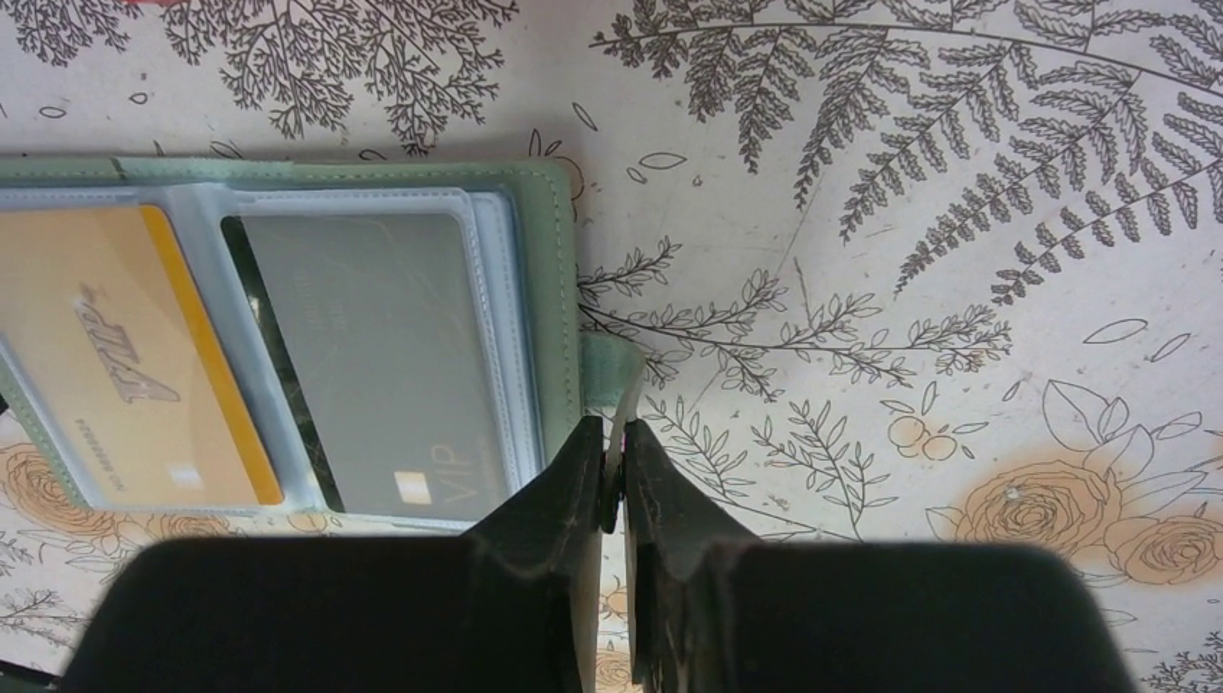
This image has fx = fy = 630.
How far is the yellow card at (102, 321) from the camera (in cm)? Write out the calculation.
Actual size ≈ 8.2 cm
Edge pixels: (56, 211), (179, 505)
Apparent size = √((179 - 56)² + (505 - 211)²) = 319 px
Distance = focal length × actual size / apparent size = 630 × 8.2 / 319 = 16.2 cm
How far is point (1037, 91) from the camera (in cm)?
11.7
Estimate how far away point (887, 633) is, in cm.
3.0
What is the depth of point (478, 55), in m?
0.122
